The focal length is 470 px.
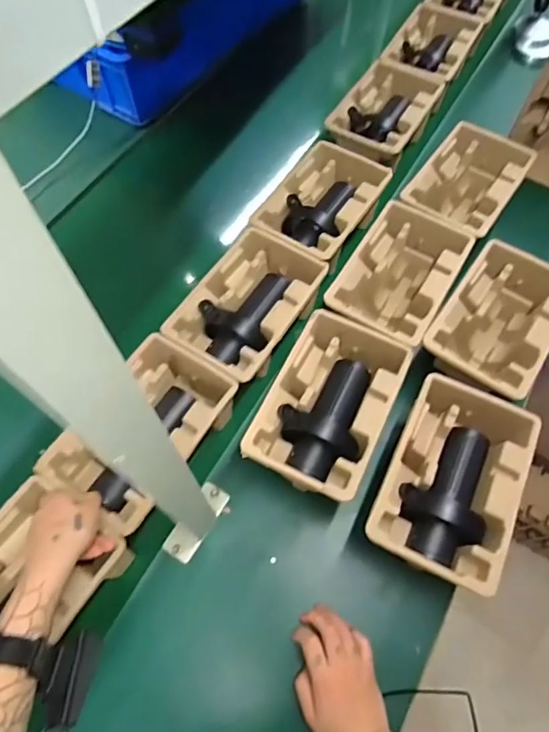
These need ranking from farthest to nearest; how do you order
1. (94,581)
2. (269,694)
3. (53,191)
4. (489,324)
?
(53,191) > (489,324) > (269,694) > (94,581)

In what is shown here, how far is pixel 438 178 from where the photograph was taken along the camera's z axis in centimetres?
76.7

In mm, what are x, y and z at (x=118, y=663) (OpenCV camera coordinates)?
(-181, 345, 547)

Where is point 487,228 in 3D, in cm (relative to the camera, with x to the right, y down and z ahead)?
(32.1, -20.7, 71.1)

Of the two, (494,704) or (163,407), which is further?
(494,704)

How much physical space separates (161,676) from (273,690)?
0.440ft

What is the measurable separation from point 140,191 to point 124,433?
2.384ft

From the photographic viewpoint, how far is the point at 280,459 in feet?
2.01

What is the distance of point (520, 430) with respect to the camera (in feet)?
1.88

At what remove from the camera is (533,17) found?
104.7cm

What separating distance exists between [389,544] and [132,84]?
0.90 m

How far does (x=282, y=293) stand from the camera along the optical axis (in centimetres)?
68.1

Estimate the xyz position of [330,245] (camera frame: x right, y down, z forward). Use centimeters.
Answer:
(8.4, -18.0, 70.7)

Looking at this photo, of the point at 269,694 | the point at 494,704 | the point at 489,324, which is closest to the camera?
the point at 269,694

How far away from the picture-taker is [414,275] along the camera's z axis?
2.555ft

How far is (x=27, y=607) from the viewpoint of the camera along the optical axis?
0.40 meters

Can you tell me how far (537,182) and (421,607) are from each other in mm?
778

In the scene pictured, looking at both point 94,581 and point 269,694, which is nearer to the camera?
point 94,581

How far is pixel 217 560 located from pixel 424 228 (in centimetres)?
57.5

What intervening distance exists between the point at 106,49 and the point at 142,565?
0.84m

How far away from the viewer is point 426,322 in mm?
642

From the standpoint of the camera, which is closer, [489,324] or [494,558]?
[494,558]

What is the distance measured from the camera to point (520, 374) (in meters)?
0.60
